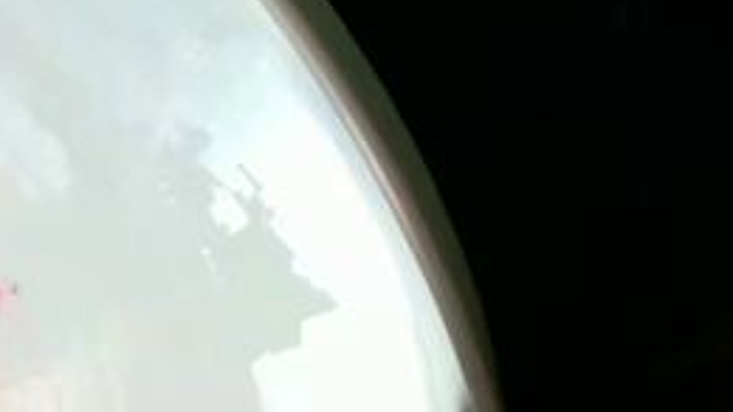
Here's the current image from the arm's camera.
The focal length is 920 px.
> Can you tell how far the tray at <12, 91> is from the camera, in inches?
Roughly 4.0 in.
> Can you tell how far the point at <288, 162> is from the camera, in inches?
Roughly 3.6 in.
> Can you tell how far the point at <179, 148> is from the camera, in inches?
Roughly 3.8 in.
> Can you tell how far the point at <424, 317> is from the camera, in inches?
Roughly 3.6 in.
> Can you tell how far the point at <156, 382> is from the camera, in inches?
Roughly 4.4 in.
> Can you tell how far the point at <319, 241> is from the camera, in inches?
Roughly 3.7 in.
